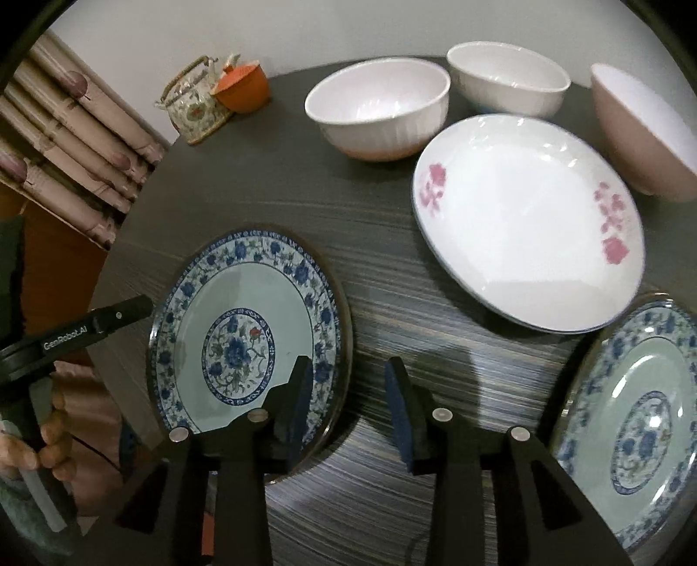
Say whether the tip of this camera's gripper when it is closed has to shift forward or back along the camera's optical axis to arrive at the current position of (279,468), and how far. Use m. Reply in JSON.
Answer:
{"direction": "back", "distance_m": 0.067}

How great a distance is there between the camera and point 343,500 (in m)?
0.127

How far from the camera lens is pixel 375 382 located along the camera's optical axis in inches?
5.81

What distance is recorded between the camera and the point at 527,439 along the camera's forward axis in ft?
0.196

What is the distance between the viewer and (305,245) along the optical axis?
16.6cm

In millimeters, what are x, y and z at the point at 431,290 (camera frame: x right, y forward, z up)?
(47, 155, 2)

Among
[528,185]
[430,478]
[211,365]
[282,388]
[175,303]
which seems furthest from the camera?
[175,303]

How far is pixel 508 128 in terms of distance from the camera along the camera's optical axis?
0.496 ft

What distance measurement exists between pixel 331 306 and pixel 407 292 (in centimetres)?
4.6

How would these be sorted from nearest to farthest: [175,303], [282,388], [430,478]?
[282,388] < [430,478] < [175,303]

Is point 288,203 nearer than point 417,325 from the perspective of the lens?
No

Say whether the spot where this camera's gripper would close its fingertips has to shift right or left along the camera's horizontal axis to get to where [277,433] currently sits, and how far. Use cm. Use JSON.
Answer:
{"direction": "left", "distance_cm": 2.3}

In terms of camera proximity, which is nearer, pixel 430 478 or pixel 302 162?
pixel 430 478

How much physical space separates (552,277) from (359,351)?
0.129m

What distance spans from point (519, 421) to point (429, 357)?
0.067 metres

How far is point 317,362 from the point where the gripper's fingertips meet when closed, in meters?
0.030

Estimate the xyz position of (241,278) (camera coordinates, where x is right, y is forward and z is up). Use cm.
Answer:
(-8.4, 19.2, 1.2)

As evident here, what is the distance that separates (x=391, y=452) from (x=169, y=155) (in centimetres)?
58.6

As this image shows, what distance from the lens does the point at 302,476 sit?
13.8 cm

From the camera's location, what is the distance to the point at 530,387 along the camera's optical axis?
0.118 metres

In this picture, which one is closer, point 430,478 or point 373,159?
point 430,478

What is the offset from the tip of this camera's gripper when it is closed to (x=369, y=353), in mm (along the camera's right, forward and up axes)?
(9, 25, 1)

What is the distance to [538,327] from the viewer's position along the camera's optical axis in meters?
0.102

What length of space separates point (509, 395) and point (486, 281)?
66mm

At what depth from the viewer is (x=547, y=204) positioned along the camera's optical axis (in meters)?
0.142

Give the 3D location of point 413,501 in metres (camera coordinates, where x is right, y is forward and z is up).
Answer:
(0.035, 0.116, -0.119)

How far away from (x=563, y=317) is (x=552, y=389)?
4.3 centimetres
